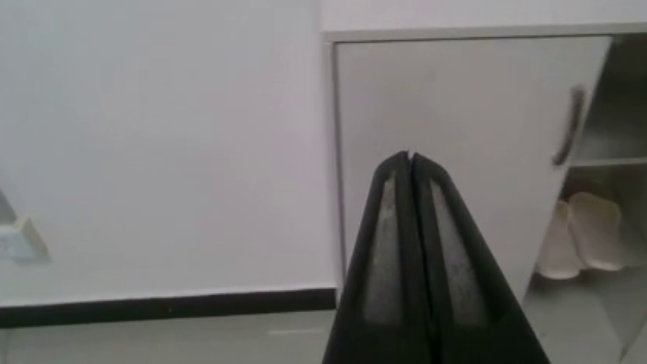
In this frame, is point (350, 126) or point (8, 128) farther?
point (8, 128)

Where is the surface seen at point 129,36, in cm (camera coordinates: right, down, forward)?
(-26.9, -20.4, 73.4)

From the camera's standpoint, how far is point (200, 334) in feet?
3.624

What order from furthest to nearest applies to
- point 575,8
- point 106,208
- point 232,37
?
point 106,208 > point 232,37 > point 575,8

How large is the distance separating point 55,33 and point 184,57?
0.171 m

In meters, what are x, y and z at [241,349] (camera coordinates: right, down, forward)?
(-0.171, 0.352, 1.074)

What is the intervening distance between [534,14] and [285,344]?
850 millimetres

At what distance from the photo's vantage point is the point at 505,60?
44.0cm

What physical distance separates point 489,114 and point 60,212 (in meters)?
0.792

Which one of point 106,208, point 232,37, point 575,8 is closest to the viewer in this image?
point 575,8

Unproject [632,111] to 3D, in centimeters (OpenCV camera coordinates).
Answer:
(44.5, -10.2, 68.7)

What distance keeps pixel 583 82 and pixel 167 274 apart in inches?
34.08

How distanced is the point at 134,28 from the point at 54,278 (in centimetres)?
59.4

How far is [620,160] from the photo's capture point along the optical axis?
1.984ft

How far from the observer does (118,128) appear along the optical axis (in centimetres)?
83.0

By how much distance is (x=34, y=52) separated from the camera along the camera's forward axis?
751 mm

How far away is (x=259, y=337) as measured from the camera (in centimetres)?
109.0

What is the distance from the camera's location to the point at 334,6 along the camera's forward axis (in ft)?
1.482

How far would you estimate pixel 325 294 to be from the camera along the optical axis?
1095mm

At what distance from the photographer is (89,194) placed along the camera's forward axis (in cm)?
91.6

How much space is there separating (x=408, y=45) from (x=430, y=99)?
0.059 m

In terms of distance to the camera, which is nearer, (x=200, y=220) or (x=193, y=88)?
(x=193, y=88)
